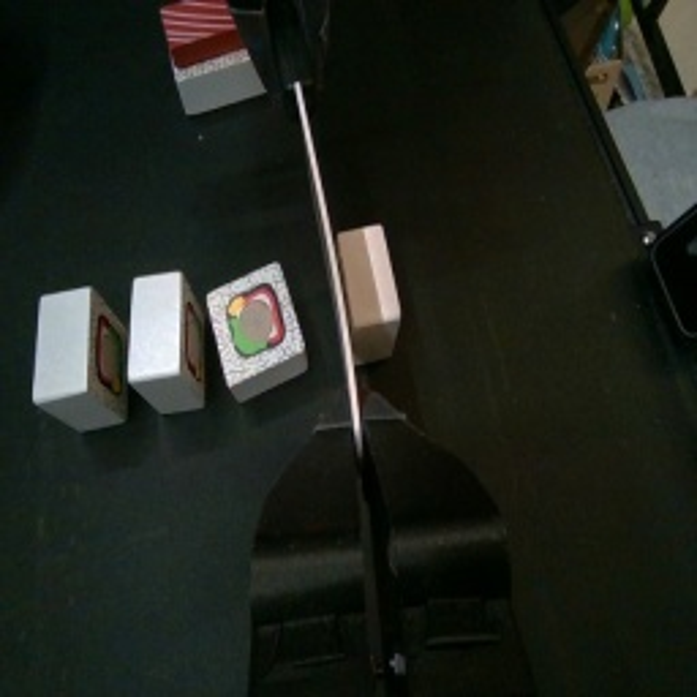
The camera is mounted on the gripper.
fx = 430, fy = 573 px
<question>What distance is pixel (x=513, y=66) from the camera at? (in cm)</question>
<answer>About 26.3 centimetres from the camera.</answer>
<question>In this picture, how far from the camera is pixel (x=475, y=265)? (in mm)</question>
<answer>Roughly 226 millimetres from the viewpoint.</answer>
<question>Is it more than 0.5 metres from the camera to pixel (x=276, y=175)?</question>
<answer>no</answer>
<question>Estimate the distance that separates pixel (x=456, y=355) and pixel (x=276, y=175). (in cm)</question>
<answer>My estimate is 12.1 centimetres.</answer>
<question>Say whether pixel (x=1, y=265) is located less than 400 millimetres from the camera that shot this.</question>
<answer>yes</answer>
